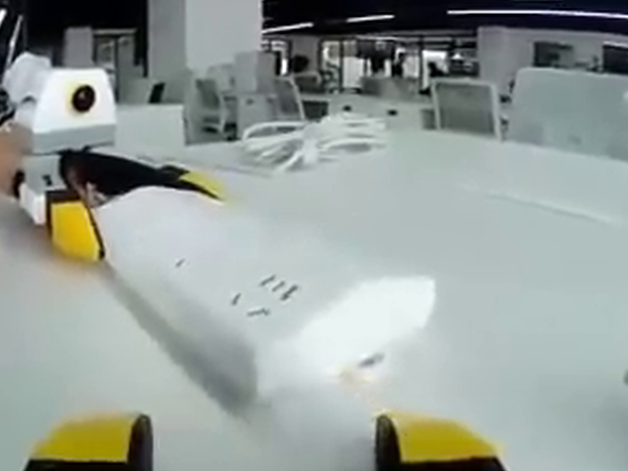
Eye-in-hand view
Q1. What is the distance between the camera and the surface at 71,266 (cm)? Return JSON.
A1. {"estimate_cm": 26.1}

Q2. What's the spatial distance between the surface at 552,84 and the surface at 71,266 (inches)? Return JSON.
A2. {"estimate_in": 51.7}

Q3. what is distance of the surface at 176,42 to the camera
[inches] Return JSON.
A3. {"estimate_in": 163.6}

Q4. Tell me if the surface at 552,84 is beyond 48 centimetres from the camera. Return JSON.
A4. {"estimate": true}

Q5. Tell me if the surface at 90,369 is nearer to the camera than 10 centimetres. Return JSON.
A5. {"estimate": false}

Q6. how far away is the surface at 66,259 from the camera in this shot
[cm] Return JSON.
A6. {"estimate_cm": 27.2}

